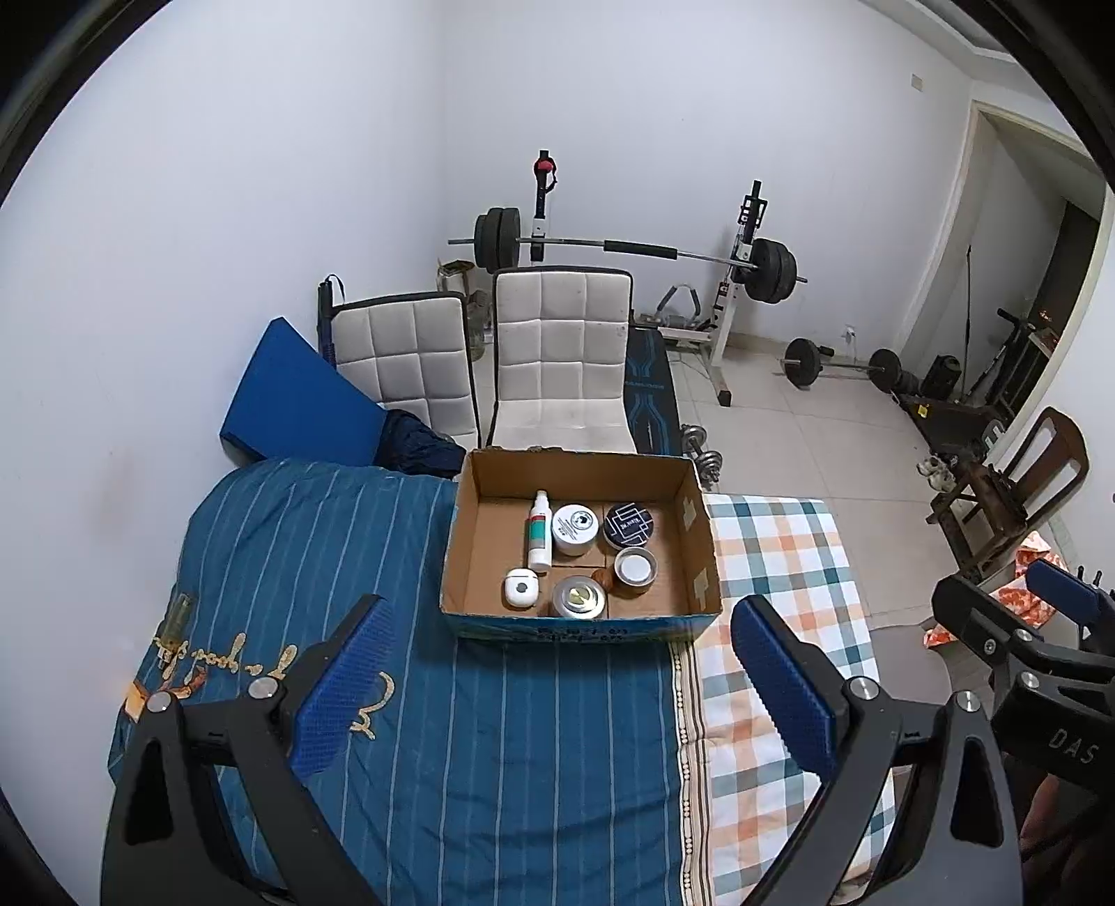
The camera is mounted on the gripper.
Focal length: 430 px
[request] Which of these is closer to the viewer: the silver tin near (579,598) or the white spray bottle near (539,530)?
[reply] the silver tin
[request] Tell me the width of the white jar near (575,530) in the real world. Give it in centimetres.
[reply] 6.8 centimetres
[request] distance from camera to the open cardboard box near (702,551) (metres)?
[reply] 0.554 metres
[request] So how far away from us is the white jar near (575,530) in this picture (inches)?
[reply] 24.1 inches
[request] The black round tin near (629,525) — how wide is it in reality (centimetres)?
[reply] 7.8 centimetres
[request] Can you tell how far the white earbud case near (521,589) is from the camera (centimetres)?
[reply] 56.5 centimetres
